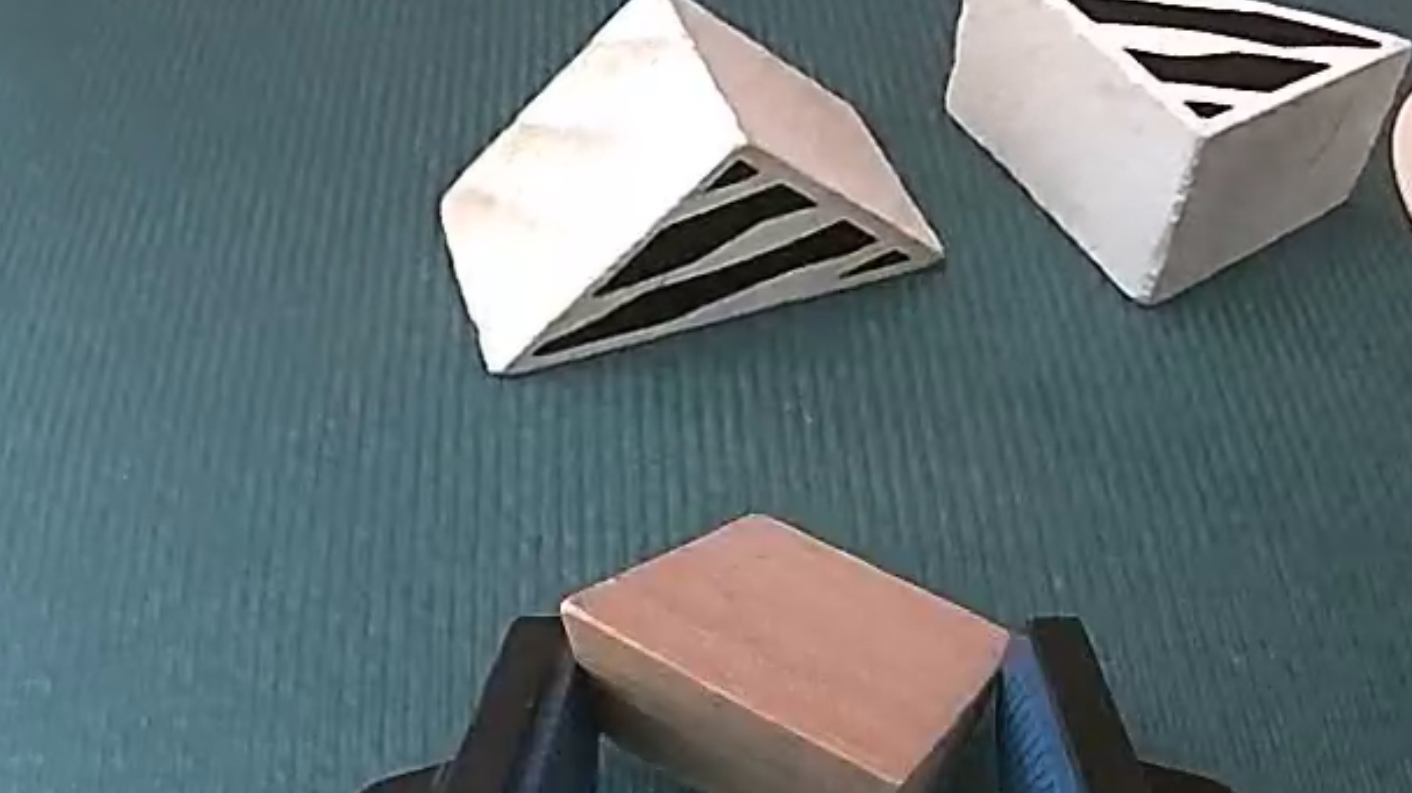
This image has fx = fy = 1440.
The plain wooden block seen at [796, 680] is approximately 3.1 cm in width.
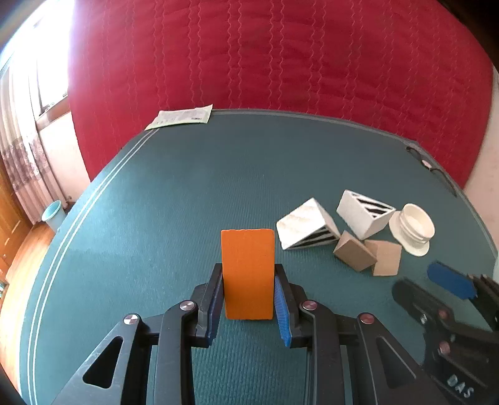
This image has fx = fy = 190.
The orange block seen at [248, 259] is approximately 2.9 cm in width.
